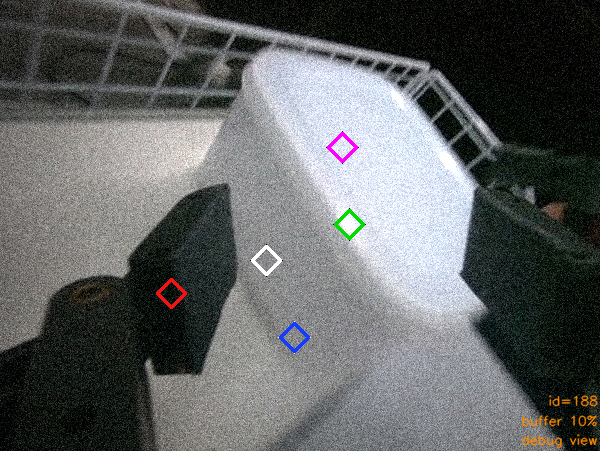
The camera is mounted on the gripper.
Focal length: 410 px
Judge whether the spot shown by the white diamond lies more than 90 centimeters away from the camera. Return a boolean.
False

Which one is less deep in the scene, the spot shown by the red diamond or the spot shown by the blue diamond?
The spot shown by the red diamond.

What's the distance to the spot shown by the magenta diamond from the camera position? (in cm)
About 33.2 centimeters.

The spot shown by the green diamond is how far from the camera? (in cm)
About 29.0 centimeters.

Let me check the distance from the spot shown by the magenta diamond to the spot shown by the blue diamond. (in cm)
About 18.3 centimeters.

